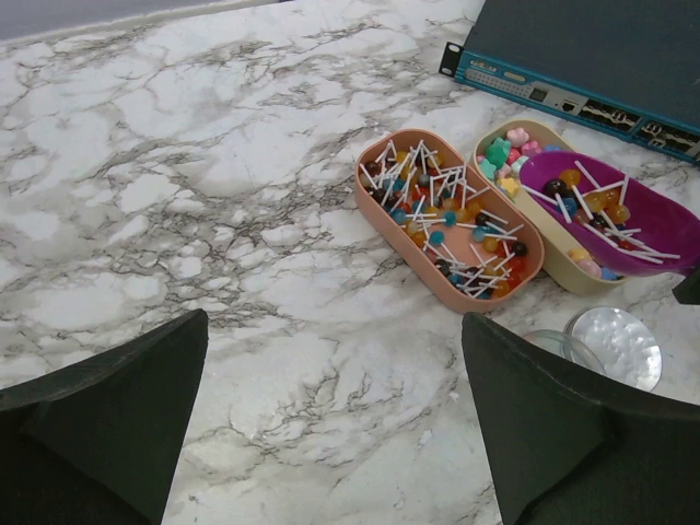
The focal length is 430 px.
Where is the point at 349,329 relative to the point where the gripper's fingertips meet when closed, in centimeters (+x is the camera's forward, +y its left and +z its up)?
(23.2, -0.3, -3.6)

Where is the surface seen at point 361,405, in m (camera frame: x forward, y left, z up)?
(0.355, -0.006, -0.114)

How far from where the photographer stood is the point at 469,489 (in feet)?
1.094

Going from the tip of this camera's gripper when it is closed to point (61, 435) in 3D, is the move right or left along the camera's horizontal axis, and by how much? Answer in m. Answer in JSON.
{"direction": "left", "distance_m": 0.044}

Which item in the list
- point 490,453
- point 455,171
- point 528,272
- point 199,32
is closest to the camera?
point 490,453

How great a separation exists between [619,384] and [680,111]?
51.3 cm

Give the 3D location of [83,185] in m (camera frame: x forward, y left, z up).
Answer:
(0.427, 0.272, 0.083)

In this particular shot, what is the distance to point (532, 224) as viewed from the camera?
0.384m

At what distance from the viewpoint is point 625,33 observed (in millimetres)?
502

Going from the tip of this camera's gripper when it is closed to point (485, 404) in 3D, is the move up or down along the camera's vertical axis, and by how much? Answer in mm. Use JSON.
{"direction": "down", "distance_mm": 21}

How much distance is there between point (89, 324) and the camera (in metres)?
0.370

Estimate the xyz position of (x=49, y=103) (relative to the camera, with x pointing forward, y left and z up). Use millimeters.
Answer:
(468, 335, 182)

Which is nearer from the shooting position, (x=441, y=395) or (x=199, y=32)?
(x=441, y=395)

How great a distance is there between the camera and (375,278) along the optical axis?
40.2 cm

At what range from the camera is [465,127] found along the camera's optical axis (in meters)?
0.485

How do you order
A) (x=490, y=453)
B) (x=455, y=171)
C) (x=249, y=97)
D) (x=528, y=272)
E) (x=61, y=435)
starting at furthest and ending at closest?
(x=249, y=97), (x=455, y=171), (x=528, y=272), (x=490, y=453), (x=61, y=435)

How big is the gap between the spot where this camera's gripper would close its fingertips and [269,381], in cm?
23.2

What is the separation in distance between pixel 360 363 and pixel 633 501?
31.2 cm

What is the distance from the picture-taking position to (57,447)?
0.241 ft

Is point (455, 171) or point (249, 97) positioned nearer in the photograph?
point (455, 171)

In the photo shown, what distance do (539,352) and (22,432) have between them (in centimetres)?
10.5

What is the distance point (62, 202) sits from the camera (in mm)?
417

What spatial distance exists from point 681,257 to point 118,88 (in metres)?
0.559

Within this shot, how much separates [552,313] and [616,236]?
11.7cm

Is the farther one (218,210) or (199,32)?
(199,32)

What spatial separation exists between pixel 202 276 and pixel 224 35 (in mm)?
324

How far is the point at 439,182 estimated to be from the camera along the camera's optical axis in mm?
427
